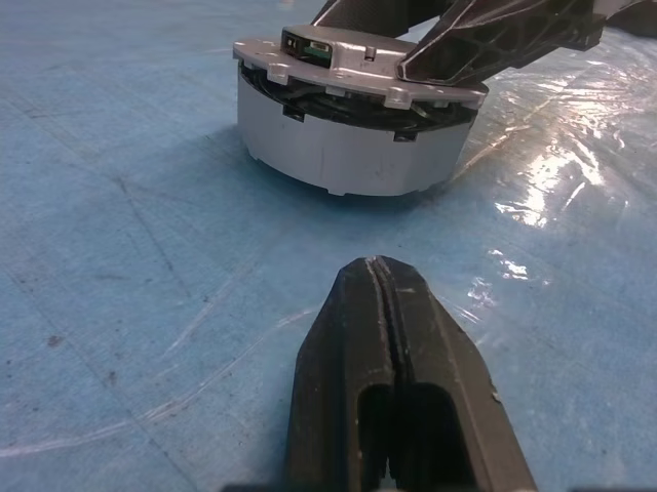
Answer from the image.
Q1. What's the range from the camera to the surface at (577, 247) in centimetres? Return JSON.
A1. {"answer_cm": 15.3}

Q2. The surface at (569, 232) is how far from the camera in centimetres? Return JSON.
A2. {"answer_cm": 16.0}

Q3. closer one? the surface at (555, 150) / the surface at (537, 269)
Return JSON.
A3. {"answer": "surface at (537, 269)"}

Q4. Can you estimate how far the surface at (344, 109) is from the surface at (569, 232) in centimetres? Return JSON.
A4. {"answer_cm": 10.4}

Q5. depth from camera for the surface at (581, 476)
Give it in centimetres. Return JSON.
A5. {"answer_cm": 8.7}

